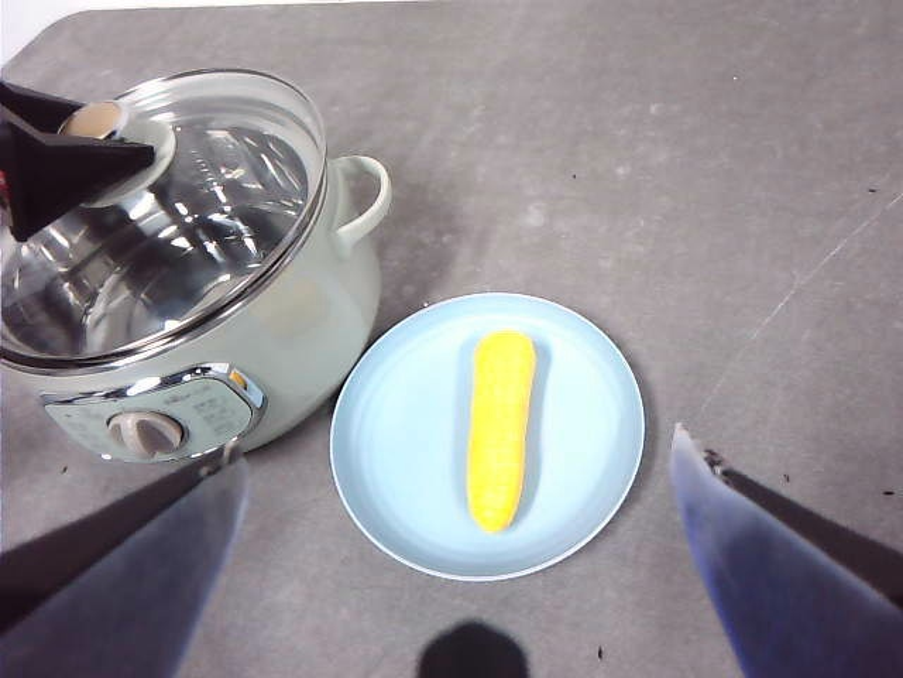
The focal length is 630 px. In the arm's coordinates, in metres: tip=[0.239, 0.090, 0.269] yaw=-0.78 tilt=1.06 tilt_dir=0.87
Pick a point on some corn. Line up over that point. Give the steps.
Corn: at (505, 356)
Spot straight below the gripper: below the picture
Gap right in the picture ≈ 0.000 m
Gap up in the picture ≈ 0.185 m
Picture right, in the arm's axes = (cos(yaw), sin(yaw)) = (cos(-0.78), sin(-0.78)) = (0.711, -0.703)
Picture up, in the arm's axes = (-sin(yaw), cos(yaw)) = (0.703, 0.711)
Move = gap right · picture right + gap up · picture up = 0.000 · (0.711, -0.703) + 0.185 · (0.703, 0.711) = (0.130, 0.132) m
New position = tip + move = (0.239, 0.090) + (0.130, 0.132) = (0.369, 0.222) m
Distance to move = √(0.130² + 0.132²) = 0.185 m
Lined up before moving (within 0.02 m)? 0.185 ≥ 0.02, so no
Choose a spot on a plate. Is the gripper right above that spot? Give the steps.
Plate: at (402, 410)
Spot straight below the gripper: below the picture
Gap right in the picture ≈ -0.075 m
Gap up in the picture ≈ 0.173 m
Picture right, in the arm's axes = (cos(yaw), sin(yaw)) = (cos(-0.78), sin(-0.78)) = (0.711, -0.703)
Picture up, in the arm's axes = (-sin(yaw), cos(yaw)) = (0.703, 0.711)
Move = gap right · picture right + gap up · picture up = -0.075 · (0.711, -0.703) + 0.173 · (0.703, 0.711) = (0.068, 0.176) m
New position = tip + move = (0.239, 0.090) + (0.068, 0.176) = (0.307, 0.266) m
Distance to move = √(0.068² + 0.176²) = 0.189 m
Lined up (within 0.02 m)? 0.189 ≥ 0.02, so no
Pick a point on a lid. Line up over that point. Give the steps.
Lid: at (146, 262)
Spot straight below the gripper: below the picture
Gap right in the picture ≈ -0.273 m
Gap up in the picture ≈ 0.291 m
Picture right, in the arm's axes = (cos(yaw), sin(yaw)) = (cos(-0.78), sin(-0.78)) = (0.711, -0.703)
Picture up, in the arm's axes = (-sin(yaw), cos(yaw)) = (0.703, 0.711)
Move = gap right · picture right + gap up · picture up = -0.273 · (0.711, -0.703) + 0.291 · (0.703, 0.711) = (0.010, 0.399) m
New position = tip + move = (0.239, 0.090) + (0.010, 0.399) = (0.249, 0.489) m
Distance to move = √(0.010² + 0.399²) = 0.399 m
Lined up before moving (within 0.02 m)? 0.399 ≥ 0.02, so no
